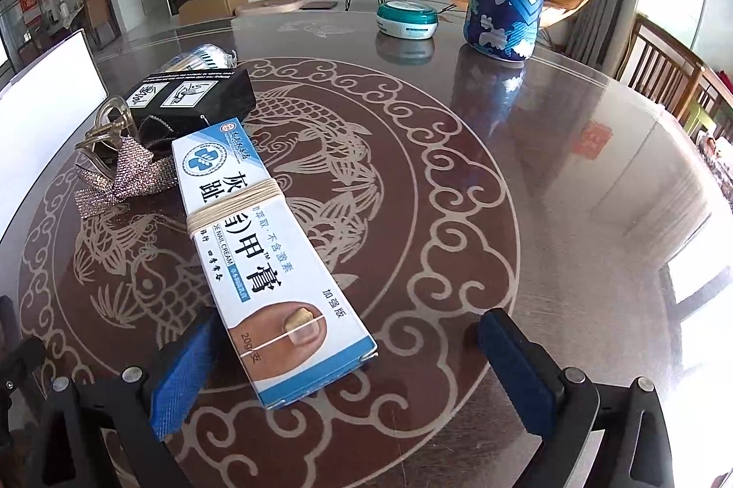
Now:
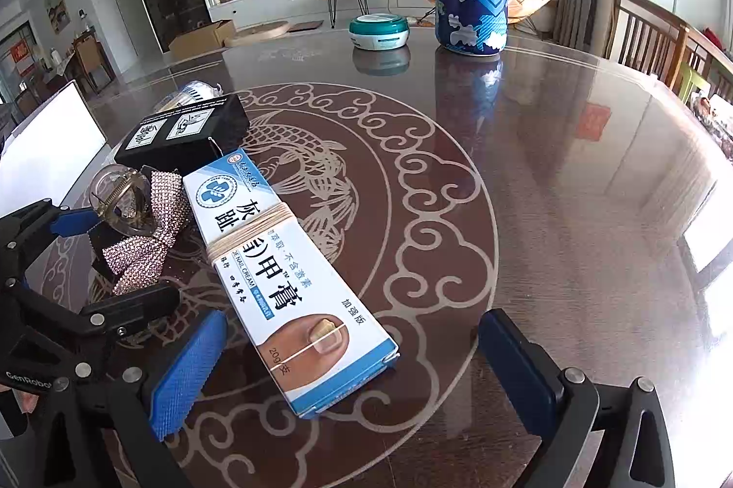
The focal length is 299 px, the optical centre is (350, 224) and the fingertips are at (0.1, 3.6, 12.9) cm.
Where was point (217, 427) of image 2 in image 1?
[217, 424]
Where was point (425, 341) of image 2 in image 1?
[446, 345]
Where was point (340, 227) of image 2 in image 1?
[363, 216]
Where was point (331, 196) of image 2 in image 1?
[354, 182]
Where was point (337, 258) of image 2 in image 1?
[359, 249]
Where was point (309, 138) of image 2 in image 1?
[331, 117]
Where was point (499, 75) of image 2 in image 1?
[521, 83]
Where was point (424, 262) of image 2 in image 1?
[449, 263]
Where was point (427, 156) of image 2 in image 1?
[454, 154]
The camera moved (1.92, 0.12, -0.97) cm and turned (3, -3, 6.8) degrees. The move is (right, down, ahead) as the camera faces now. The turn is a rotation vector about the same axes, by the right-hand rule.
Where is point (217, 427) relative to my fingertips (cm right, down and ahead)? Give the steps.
Same point in image 1: (217, 424)
Lens distortion: too large to triangulate
Depth ≈ 9.7 cm
Right of the camera ≈ -5.7 cm
Down from the camera ≈ 8.7 cm
From the fingertips = (right, down, depth) − fingertips = (-5.7, 8.7, 9.7) − (0.1, 3.6, 12.9) = (-5.8, 5.1, -3.2) cm
Would the fingertips close on that exact spot? no
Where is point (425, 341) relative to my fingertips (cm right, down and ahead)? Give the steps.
Same point in image 1: (446, 345)
Lens distortion: too large to triangulate
Depth ≈ 11.4 cm
Right of the camera ≈ 3.1 cm
Down from the camera ≈ 4.8 cm
From the fingertips = (right, down, depth) − fingertips = (3.1, 4.8, 11.4) − (0.1, 3.6, 12.9) = (3.0, 1.2, -1.5) cm
Would the fingertips close on that exact spot? maybe
